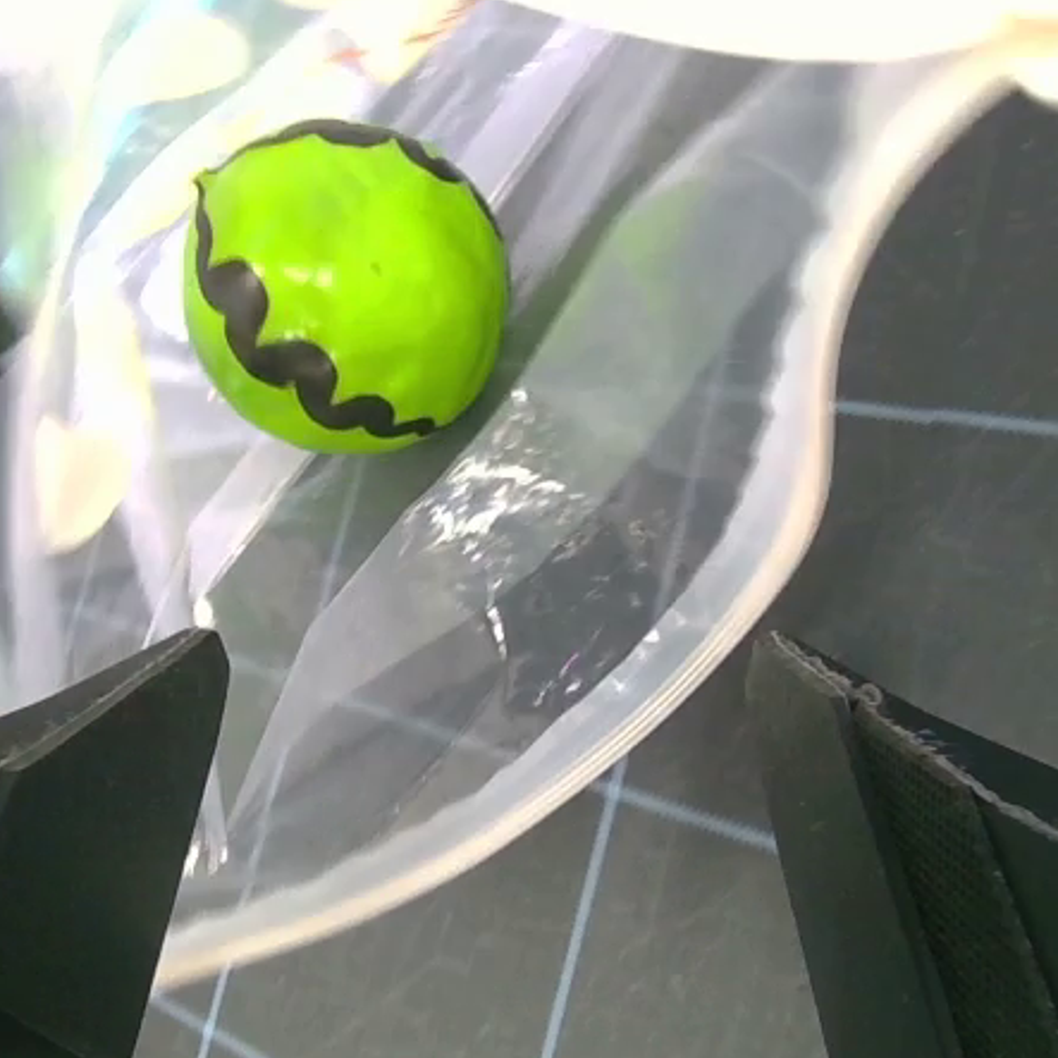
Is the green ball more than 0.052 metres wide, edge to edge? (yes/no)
yes
